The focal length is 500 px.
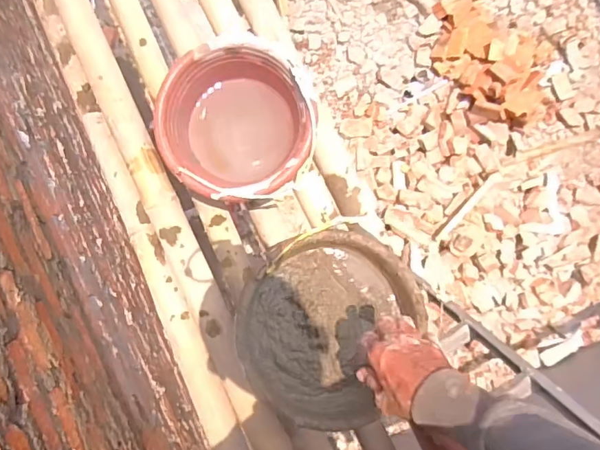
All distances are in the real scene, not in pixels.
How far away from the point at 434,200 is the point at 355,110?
1.891ft

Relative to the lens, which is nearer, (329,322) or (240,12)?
(329,322)

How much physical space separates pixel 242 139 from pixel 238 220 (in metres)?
0.14

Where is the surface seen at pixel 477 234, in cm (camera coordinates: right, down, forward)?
(82.3, 4.9, 247.5)

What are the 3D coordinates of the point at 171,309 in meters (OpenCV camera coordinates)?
(-0.226, 0.149, 0.850)

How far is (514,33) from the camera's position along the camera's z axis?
2493 mm

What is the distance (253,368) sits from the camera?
0.67 metres

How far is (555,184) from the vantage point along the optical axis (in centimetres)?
255.5

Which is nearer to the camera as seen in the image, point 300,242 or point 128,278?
point 300,242

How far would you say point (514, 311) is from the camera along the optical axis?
2544 millimetres

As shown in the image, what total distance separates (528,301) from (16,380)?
2463 millimetres

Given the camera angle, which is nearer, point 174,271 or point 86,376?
point 86,376

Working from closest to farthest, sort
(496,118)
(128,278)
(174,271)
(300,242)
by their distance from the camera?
(300,242)
(174,271)
(128,278)
(496,118)

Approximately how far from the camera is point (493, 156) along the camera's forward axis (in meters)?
2.50

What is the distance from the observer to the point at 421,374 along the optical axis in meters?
0.52

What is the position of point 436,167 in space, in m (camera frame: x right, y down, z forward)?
(0.645, -0.272, 2.518)

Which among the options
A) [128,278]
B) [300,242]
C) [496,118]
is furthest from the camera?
[496,118]

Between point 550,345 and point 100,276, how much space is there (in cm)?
231.4

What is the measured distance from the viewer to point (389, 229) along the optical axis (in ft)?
8.10

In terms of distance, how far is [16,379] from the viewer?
1.782ft

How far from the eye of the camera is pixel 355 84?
2.52m

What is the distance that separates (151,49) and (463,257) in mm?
1962

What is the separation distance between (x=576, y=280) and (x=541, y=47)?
44.36 inches
